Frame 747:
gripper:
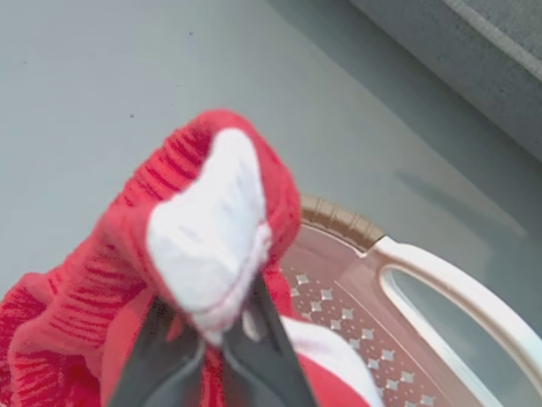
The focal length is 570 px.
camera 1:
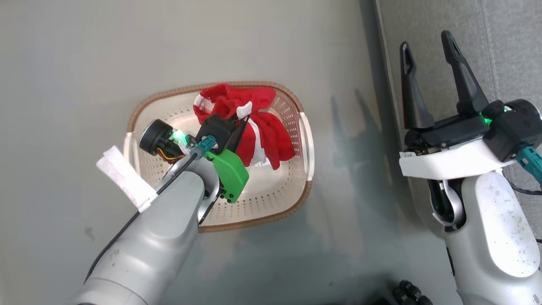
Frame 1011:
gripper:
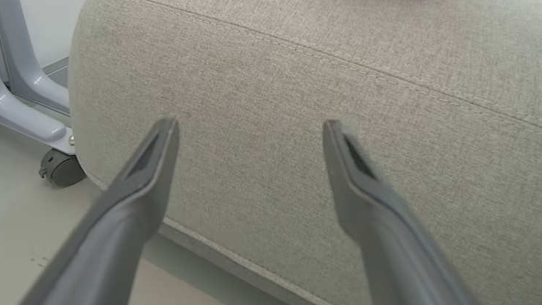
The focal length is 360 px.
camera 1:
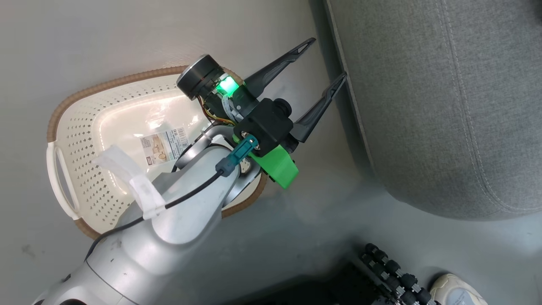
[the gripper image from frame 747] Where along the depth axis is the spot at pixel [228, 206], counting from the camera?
8.3cm.
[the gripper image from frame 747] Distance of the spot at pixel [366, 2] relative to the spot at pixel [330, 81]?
Around 6.7cm, point to point.
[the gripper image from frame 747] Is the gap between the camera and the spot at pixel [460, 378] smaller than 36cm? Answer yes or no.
yes
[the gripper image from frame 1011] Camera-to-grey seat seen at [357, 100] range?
Its depth is about 24.3cm.
